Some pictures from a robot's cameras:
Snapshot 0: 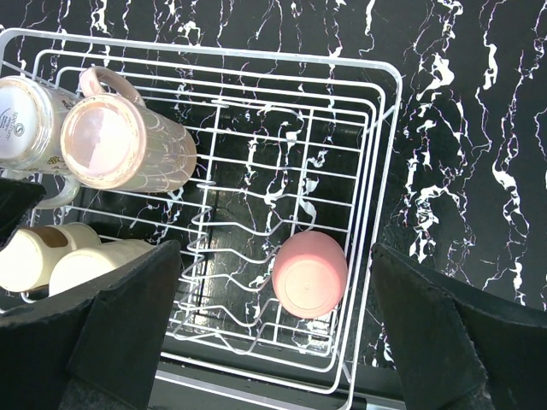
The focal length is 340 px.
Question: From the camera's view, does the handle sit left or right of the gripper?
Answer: left

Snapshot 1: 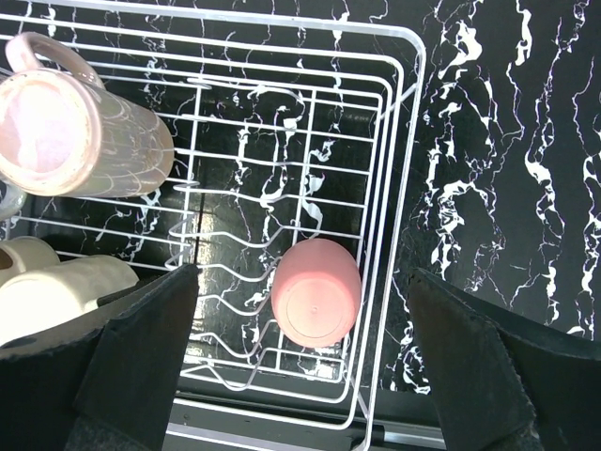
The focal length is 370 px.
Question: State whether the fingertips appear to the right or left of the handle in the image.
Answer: right

